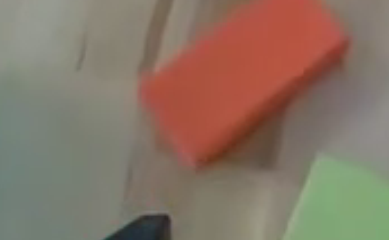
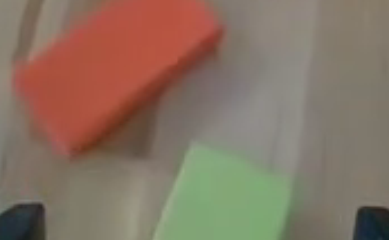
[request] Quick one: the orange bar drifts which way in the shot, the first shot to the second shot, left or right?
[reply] left
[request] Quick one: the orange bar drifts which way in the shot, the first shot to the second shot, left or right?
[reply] left
